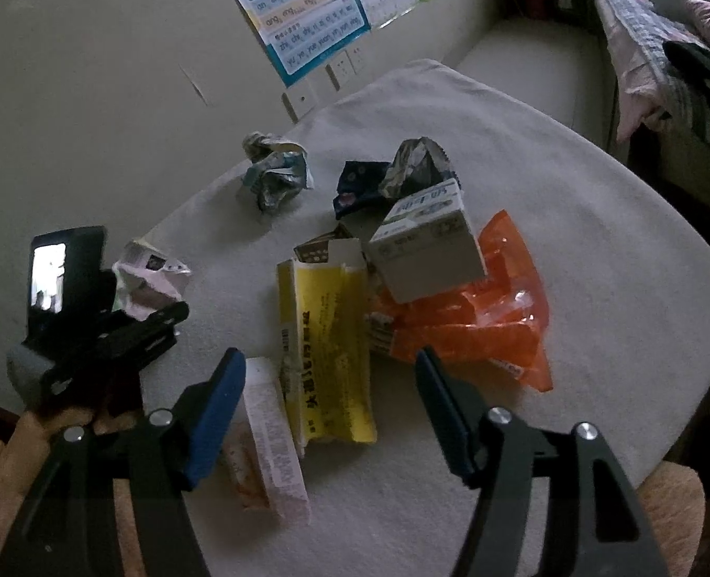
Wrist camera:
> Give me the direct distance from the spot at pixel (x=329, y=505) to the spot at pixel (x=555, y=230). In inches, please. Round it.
10
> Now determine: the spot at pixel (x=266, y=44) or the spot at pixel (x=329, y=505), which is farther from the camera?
spot at pixel (x=266, y=44)
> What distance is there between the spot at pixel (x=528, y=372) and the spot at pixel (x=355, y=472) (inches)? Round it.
5
